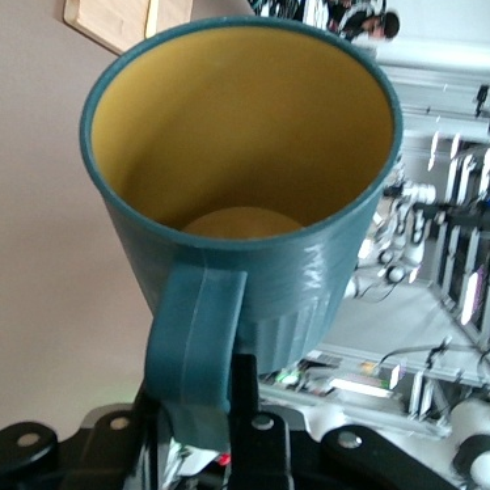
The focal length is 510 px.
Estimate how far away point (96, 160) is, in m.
0.13
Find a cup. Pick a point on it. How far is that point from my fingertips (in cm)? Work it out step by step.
Where the fingertips would meet: at (202, 382), depth ≈ 16.4 cm
Cup: at (244, 170), depth ≈ 19.1 cm
Ahead = object depth − fingertip depth = 19.1 − 16.4 = 2.7 cm
Right of the fingertips ≈ 1.4 cm
Down from the fingertips ≈ -7.0 cm
Distance = √(ahead² + right² + down²) = √(2.7² + 1.4² + (-7.0)²) = 7.6 cm
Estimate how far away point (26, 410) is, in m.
0.57
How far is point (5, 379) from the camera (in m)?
0.53
